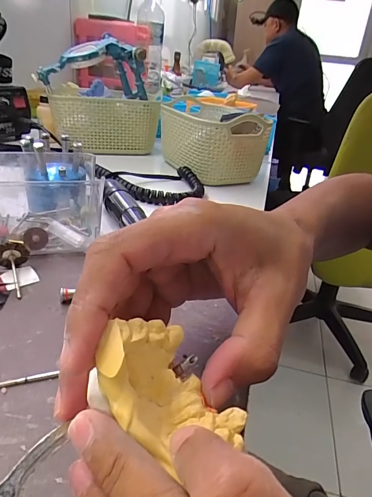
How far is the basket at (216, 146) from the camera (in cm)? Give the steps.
Edge pixels: (161, 141), (268, 141)
Real size ≈ 14.9 cm
Apparent size = 268 - 161 = 107 px
Focal length ≈ 360 px
Depth = focal length · real size / apparent size = 360 · 14.9 / 107 = 50.1 cm
